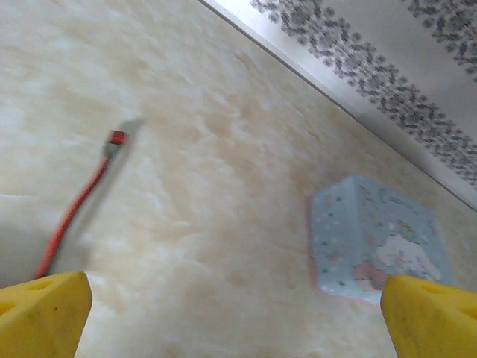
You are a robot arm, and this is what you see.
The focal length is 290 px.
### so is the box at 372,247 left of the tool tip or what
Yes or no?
no

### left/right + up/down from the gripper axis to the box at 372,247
It's 14.0 centimeters right and 11.9 centimeters down in the gripper's frame.

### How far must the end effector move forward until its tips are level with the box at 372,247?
The box at 372,247 is 17.0 centimeters ahead.

